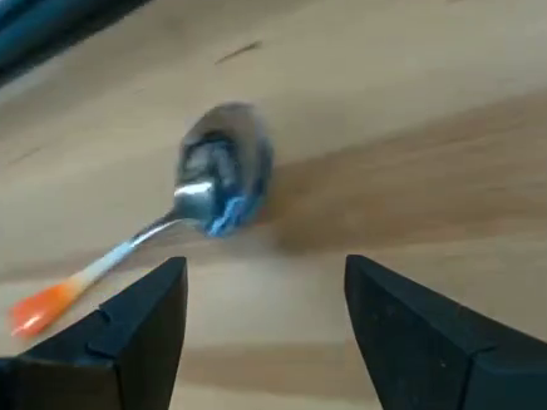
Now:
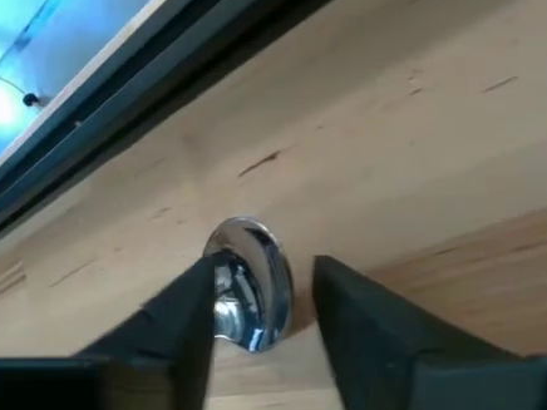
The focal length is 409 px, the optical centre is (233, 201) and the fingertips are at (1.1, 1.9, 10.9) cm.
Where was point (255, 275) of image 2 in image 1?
[239, 153]
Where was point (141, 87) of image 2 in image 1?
out of view
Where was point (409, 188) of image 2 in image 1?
[375, 83]
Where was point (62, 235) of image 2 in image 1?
[26, 112]
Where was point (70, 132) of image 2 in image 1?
[45, 0]
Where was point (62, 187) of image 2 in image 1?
[32, 61]
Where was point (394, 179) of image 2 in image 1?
[362, 74]
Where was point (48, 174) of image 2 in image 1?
[11, 48]
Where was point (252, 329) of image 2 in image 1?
[225, 201]
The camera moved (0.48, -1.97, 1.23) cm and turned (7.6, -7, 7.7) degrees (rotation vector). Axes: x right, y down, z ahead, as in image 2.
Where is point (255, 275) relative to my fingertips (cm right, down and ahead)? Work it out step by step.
Same point in image 1: (239, 153)
Lens distortion: small
Corrected for the turn = (239, 153) rotated by (-7.6, 7, -7.7) degrees = (286, 203)
Shift in y = 203 - 275 = -72 px
Pixels from centre = 203 - 201 = 2 px
Depth = (focal length * move down - pixels from centre * move ahead) / shift = (409 * (-1.97) - 2 * 1.23) / (-72) = (-805.73 - 2.46) / (-72) = -808.19 / (-72) = 11.2 cm
Right of the camera = (x - centre x) * depth / focal length = (255 - 233) * 11.2 / 409 = 0.6 cm
Down from the camera = (y - centre y) * depth / focal length = (275 - 201) * 11.2 / 409 = 2.0 cm
From the fingertips = (right, down, depth) - fingertips = (0.6, 2.0, 11.2) - (1.1, 1.9, 10.9) = (-0.5, 0.1, 0.3) cm
Is that point where the fingertips would close? yes
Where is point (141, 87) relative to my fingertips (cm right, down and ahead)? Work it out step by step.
Same point in image 1: out of view, so can't triangulate
Depth by eye: about 13.4 cm
Right of the camera = (x - centre x) * depth / focal length = (141 - 233) * 13.4 / 409 = -3.0 cm
Down from the camera = (y - centre y) * depth / focal length = (87 - 201) * 13.4 / 409 = -3.7 cm
From the fingertips = (right, down, depth) - fingertips = (-3.0, -3.7, 13.4) - (1.1, 1.9, 10.9) = (-4.1, -5.6, 2.5) cm
Is that point where the fingertips would close? no
